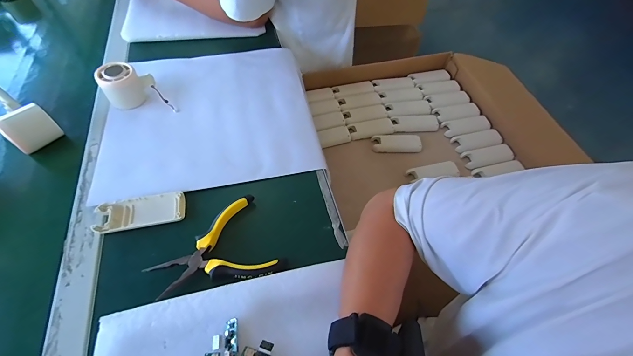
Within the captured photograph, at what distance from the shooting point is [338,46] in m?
0.696

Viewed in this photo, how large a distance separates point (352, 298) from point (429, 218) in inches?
4.26

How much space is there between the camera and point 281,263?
1.140 ft

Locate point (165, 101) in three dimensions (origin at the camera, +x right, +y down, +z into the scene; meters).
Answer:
(-0.254, -0.129, 0.489)

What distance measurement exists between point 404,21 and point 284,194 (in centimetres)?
124.6

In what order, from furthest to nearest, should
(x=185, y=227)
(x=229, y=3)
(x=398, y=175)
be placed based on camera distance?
(x=398, y=175)
(x=229, y=3)
(x=185, y=227)

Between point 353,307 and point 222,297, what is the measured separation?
13.9 cm

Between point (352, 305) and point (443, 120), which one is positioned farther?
point (443, 120)

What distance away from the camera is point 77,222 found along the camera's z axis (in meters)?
0.372

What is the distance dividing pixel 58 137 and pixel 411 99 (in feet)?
2.256

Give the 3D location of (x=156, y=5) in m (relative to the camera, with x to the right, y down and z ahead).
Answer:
(-0.358, -0.387, 0.654)

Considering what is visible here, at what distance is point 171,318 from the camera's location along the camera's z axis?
0.967 feet

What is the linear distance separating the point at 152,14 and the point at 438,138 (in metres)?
0.683

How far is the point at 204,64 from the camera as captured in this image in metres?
0.552

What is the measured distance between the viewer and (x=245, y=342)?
0.282 m

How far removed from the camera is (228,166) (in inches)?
17.01

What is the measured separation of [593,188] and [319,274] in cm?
24.7

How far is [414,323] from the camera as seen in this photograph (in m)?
0.281

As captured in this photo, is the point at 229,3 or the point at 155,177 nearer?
the point at 155,177

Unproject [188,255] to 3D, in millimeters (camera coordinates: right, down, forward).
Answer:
(-150, 91, 342)

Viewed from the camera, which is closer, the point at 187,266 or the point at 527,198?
the point at 527,198

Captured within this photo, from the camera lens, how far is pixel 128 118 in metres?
0.468

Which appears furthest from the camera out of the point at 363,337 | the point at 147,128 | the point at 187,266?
the point at 147,128
